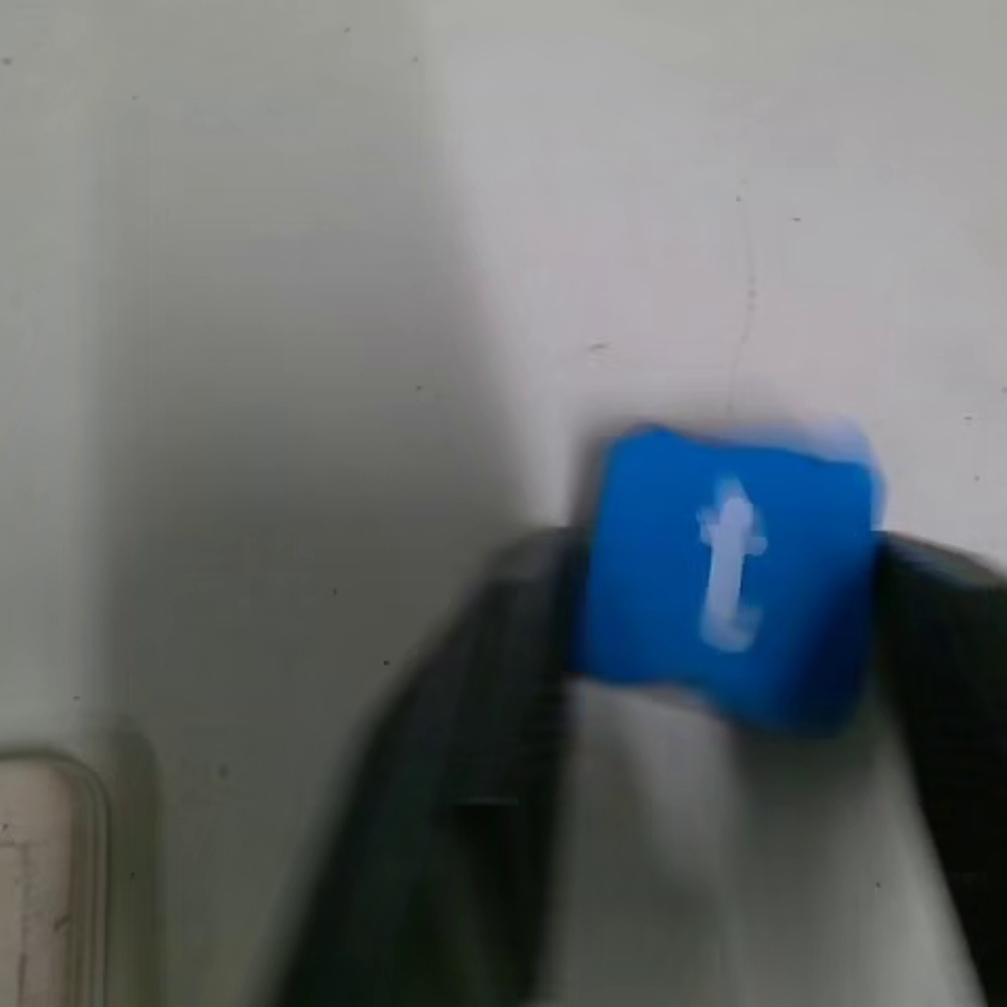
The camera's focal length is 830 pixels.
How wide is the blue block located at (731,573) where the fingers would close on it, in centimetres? 3.2
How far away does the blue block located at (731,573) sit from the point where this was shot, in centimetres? 9.4
